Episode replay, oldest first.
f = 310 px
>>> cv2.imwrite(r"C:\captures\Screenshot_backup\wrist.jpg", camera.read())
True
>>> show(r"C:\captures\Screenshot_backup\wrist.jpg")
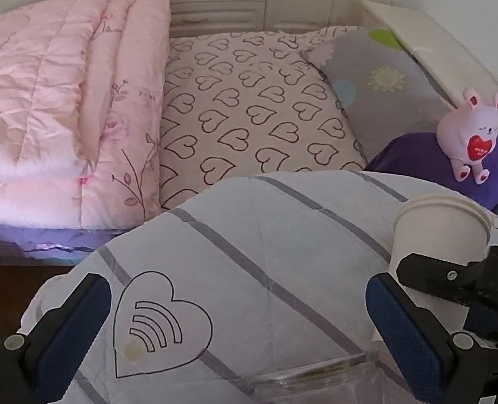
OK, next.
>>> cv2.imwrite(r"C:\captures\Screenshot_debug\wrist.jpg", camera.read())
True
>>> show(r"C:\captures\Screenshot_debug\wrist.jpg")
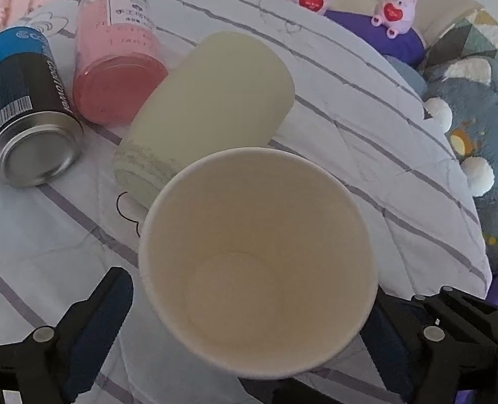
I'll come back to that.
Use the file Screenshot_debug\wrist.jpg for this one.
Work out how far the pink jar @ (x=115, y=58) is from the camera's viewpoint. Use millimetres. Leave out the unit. 153
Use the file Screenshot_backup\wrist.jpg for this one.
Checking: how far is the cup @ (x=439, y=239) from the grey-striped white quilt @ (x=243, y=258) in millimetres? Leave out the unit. 118
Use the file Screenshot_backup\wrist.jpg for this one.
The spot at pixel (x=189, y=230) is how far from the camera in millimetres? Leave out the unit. 201
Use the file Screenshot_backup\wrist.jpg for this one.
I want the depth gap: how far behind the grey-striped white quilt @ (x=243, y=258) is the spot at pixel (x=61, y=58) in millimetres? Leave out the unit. 403
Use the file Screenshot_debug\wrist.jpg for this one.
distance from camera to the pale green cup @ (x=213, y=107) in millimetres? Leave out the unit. 148
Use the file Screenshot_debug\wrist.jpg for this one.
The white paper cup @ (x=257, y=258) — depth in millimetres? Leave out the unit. 129
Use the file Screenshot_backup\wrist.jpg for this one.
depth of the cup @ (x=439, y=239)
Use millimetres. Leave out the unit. 145
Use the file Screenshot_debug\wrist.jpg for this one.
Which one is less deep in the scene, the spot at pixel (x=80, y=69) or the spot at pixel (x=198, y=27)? spot at pixel (x=80, y=69)
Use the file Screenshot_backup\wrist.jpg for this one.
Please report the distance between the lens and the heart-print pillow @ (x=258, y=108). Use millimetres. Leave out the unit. 901
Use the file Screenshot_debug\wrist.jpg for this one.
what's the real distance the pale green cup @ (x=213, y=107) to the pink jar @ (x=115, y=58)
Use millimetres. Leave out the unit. 70
